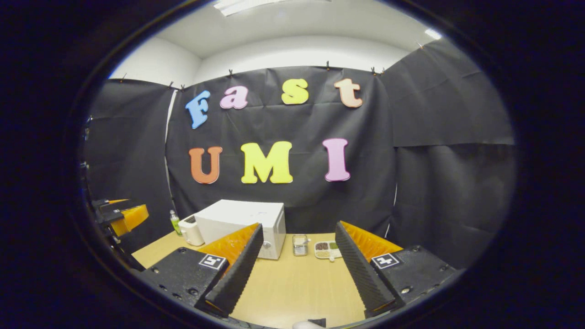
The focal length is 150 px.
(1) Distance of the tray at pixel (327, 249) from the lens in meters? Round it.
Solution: 0.63
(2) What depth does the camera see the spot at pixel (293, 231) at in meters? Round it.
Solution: 0.96
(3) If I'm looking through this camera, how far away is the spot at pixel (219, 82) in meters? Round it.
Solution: 0.89
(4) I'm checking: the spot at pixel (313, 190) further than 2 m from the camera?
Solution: no
